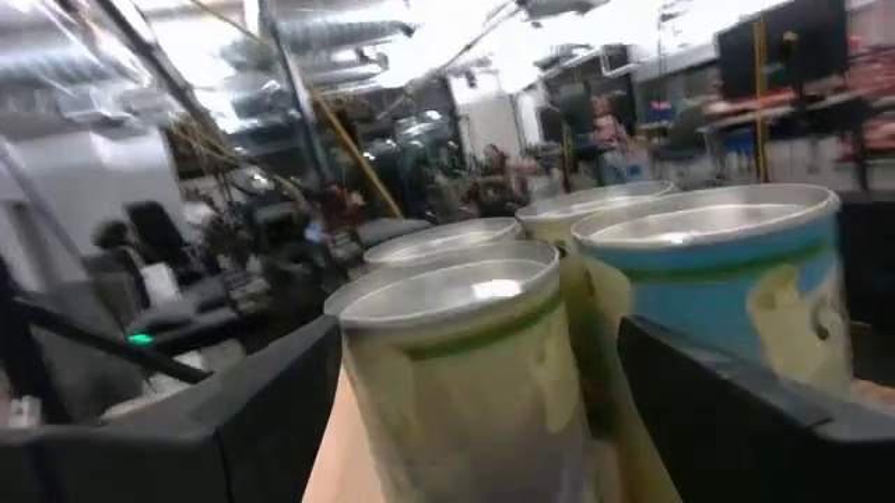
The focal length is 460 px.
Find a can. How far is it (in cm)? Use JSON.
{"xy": [462, 365], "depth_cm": 11.3}
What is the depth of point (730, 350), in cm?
10.6
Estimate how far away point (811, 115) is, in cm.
242.7
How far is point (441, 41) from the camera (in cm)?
516.9
